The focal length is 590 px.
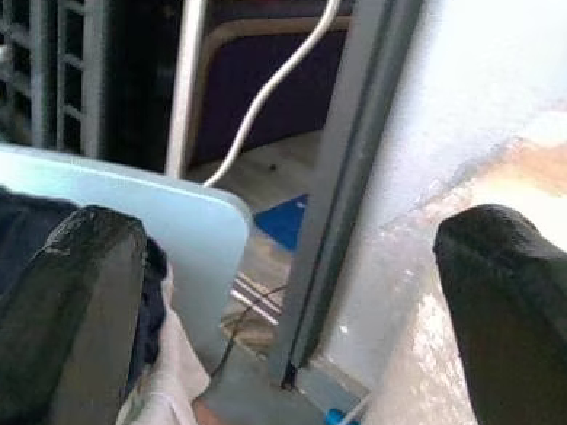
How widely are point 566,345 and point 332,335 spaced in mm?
1045

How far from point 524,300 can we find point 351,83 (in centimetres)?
82.4

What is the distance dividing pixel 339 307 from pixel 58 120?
2.665ft

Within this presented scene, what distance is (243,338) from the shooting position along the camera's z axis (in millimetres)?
1203

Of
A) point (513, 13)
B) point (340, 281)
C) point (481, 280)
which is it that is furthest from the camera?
point (340, 281)

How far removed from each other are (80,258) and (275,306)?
1221 mm

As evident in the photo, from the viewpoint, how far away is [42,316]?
0.07 metres

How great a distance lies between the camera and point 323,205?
963 mm

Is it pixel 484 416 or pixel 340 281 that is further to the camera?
pixel 340 281

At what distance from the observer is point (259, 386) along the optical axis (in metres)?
1.12

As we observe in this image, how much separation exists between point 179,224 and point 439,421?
0.32 m

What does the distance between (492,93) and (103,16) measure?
0.78m

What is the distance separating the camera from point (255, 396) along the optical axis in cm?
109.6

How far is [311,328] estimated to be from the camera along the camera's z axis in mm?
1068

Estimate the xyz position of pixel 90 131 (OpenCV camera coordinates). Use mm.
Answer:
(-434, -181, 1291)

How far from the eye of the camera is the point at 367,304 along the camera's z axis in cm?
102.4

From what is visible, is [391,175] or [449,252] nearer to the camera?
[449,252]

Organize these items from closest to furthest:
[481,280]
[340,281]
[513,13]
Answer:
1. [481,280]
2. [513,13]
3. [340,281]

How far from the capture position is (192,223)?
0.57m

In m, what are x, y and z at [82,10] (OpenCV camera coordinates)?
(-0.446, -0.445, 1.258)

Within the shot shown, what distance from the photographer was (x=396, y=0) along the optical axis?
0.81 meters

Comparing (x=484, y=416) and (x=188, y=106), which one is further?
(x=188, y=106)

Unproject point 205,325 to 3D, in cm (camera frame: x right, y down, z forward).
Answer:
(-8.2, 11.6, 60.8)
